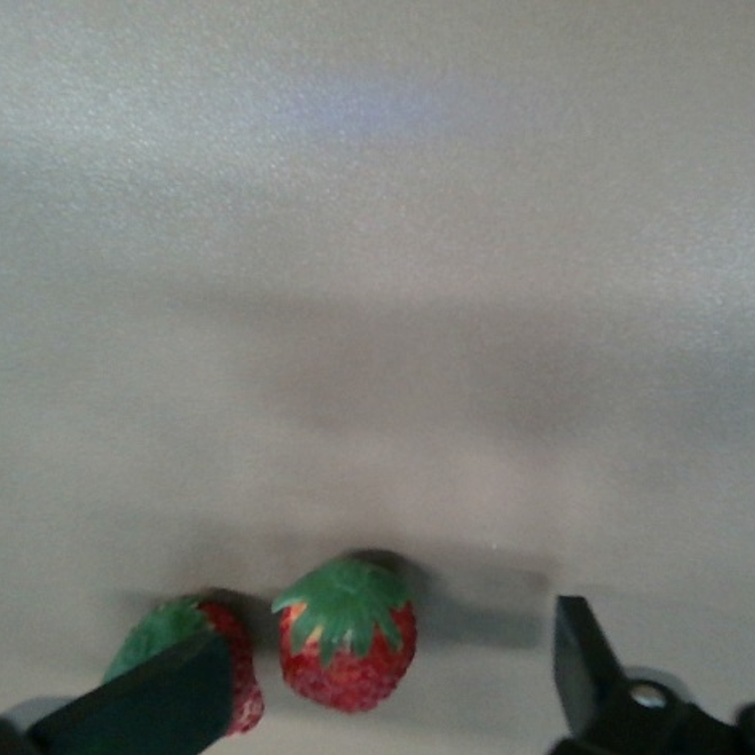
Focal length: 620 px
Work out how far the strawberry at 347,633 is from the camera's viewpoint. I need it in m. 0.131 m
